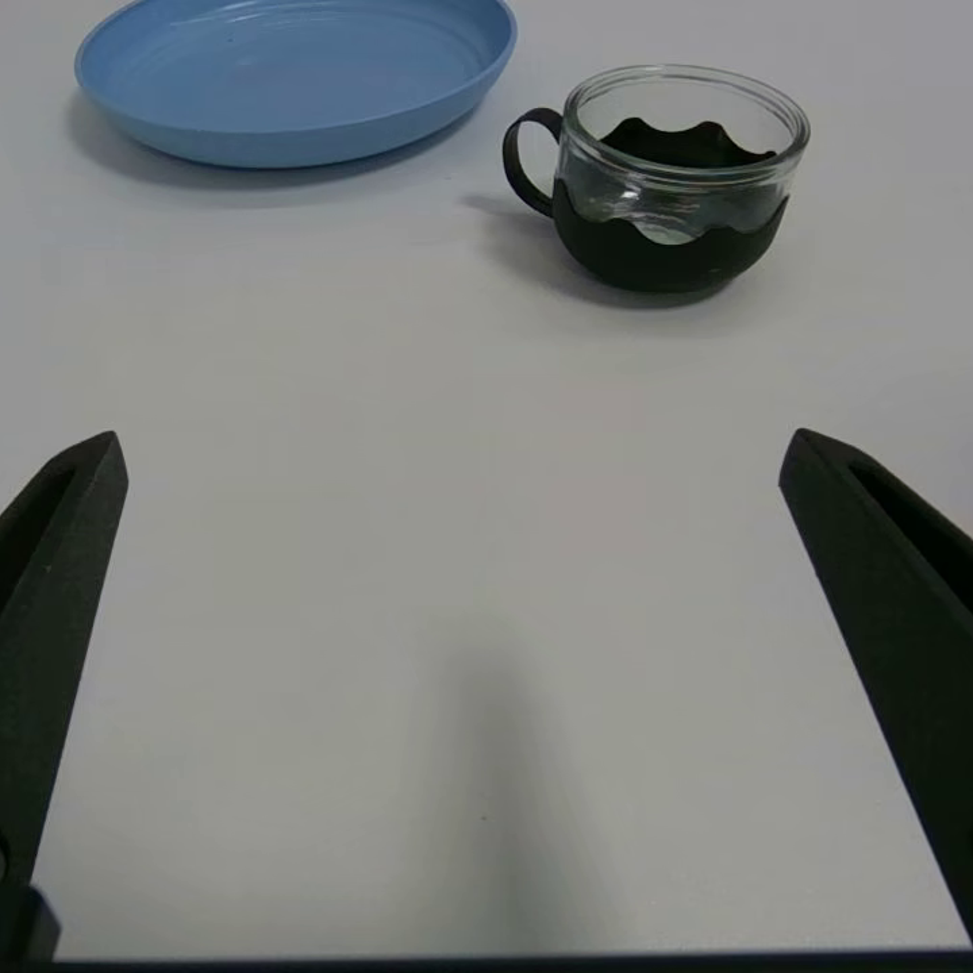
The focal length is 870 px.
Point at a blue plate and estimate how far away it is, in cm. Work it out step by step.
Pixel: (295, 73)
Endpoints: (79, 85), (493, 85)
Size in the image = 493 − 79 = 414 px
Physical size ≈ 18.8 cm
Depth = focal length × physical size / size in the image = 870 × 18.8 / 414 = 39.5 cm
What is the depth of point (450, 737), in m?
0.191
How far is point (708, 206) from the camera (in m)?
0.260
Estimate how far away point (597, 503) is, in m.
0.236
